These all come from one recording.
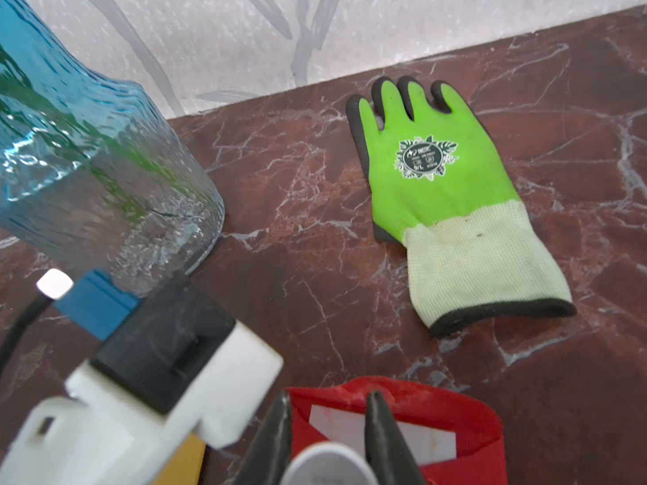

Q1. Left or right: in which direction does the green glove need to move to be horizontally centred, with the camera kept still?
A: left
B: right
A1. A

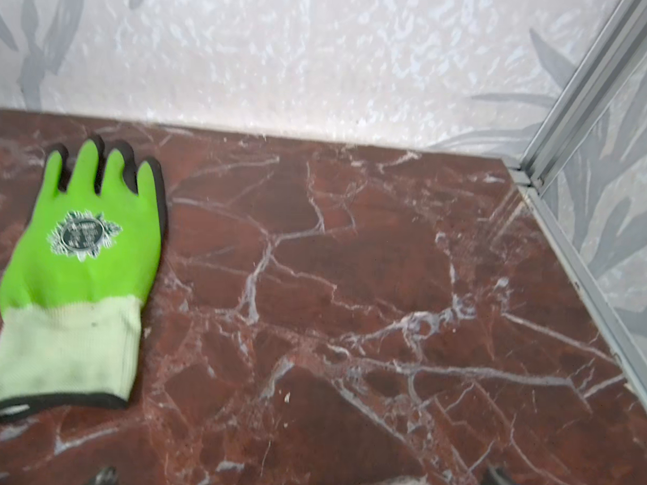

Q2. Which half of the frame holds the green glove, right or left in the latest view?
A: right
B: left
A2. B

